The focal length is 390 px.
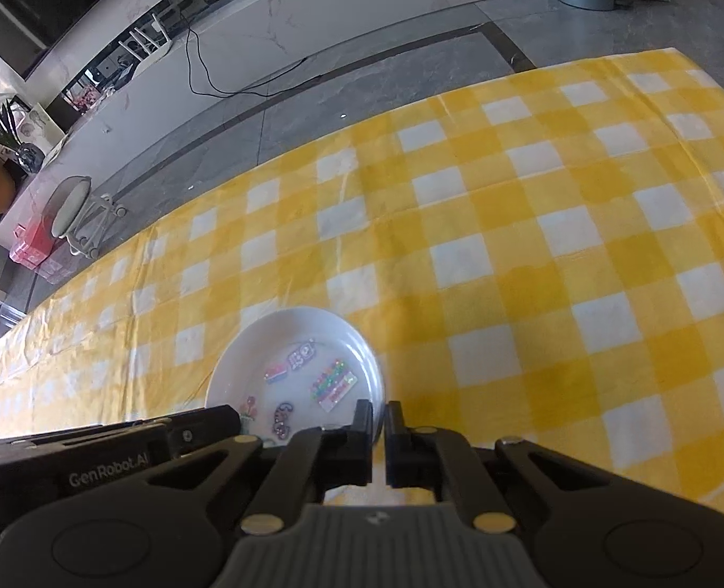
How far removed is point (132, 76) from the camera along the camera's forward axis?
1230mm

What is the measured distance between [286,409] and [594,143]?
243 millimetres

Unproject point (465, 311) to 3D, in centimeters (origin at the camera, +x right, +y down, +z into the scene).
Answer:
(5.3, 0.9, 19.9)

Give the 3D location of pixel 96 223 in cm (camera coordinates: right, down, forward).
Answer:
(-109.5, -30.3, 134.6)

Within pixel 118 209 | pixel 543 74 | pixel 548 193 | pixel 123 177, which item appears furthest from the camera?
pixel 123 177

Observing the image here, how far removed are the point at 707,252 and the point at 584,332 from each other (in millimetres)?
93

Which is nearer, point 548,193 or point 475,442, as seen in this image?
point 475,442

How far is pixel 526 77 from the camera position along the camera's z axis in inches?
10.26

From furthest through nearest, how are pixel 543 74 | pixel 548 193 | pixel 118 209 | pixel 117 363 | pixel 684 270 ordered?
pixel 118 209 → pixel 117 363 → pixel 543 74 → pixel 548 193 → pixel 684 270

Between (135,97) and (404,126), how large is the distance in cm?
152.1

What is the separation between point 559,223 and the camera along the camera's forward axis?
199mm

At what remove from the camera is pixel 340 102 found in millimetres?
1043

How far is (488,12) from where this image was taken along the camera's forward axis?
103.5cm

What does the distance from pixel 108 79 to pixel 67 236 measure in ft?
2.624

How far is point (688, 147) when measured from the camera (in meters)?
0.182

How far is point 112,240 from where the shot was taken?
1265 millimetres

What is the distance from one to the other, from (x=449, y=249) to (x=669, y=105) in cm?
21.2

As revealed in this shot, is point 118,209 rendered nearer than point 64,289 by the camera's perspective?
No

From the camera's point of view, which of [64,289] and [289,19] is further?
[289,19]

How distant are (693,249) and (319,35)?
1.415m

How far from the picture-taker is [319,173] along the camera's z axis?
290 mm

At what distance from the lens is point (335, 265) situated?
0.802 feet

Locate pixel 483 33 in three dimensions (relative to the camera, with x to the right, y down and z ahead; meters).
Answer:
(0.359, -0.806, 0.979)
